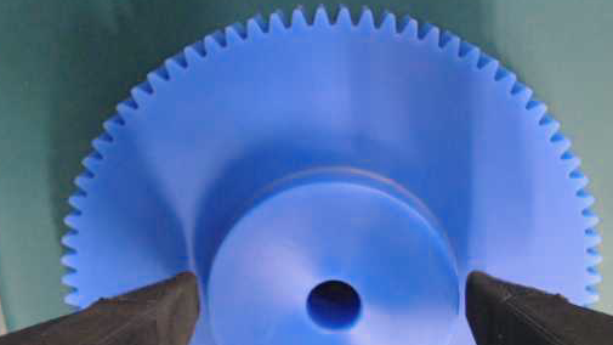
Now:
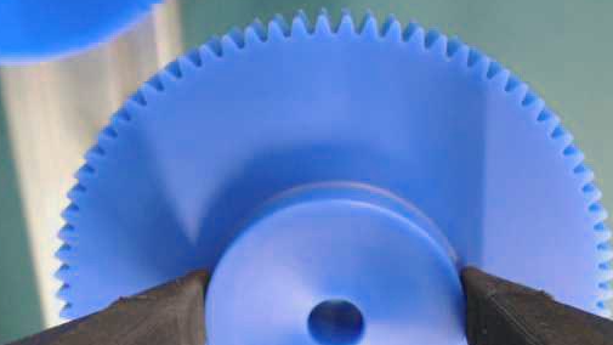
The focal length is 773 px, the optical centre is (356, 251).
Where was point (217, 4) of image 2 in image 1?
out of view
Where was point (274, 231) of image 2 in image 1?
moved
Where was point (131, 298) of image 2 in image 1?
moved
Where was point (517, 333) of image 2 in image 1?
on the gripper
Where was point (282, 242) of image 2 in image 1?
moved
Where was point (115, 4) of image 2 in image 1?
out of view
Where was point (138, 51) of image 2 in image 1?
out of view
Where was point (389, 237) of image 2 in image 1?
moved
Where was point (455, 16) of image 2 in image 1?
out of view
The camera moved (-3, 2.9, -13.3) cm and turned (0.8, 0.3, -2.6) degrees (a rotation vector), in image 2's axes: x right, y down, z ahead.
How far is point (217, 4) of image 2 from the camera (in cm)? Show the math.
In image 1: out of view, so can't triangulate
Estimated depth: about 31.1 cm
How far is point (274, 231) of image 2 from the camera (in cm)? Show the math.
In image 1: it moved, so can't triangulate
Estimated depth: about 14.8 cm
